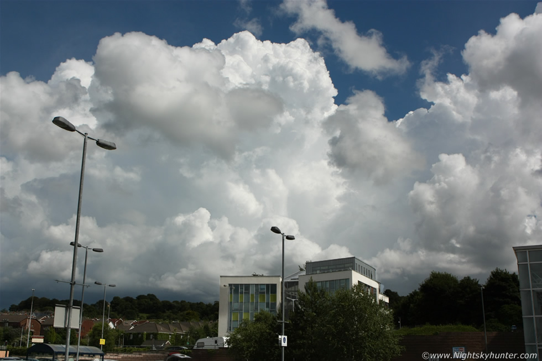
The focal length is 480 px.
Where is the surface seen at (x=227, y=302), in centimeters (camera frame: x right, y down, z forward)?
(-690, 1935, 7669)

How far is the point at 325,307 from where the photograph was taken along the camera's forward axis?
3684cm

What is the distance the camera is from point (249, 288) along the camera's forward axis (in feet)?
250

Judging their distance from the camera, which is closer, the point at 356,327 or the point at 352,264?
the point at 356,327

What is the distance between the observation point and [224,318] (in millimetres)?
75812

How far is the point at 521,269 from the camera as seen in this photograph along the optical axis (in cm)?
3259

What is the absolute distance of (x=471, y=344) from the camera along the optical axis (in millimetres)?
42938

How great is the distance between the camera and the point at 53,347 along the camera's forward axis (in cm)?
4509

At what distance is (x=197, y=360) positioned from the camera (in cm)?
6141

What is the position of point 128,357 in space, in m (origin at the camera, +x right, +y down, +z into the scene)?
(-21.29, 26.35, 71.81)

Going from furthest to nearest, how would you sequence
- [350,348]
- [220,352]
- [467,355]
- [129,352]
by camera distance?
[129,352] → [220,352] → [467,355] → [350,348]

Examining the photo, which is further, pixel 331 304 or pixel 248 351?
pixel 248 351

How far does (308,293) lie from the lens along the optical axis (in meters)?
40.8

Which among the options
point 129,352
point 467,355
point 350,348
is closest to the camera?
point 350,348

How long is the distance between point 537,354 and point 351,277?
36.1 metres

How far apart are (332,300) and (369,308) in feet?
11.6

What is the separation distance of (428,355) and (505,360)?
21.6ft

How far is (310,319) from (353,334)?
29.9ft

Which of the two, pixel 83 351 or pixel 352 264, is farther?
pixel 352 264

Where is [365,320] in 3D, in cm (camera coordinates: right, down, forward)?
(619, 916, 3145)

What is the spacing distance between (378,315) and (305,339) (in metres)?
10.7

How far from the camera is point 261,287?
2970 inches

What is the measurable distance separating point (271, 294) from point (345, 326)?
43.9 m
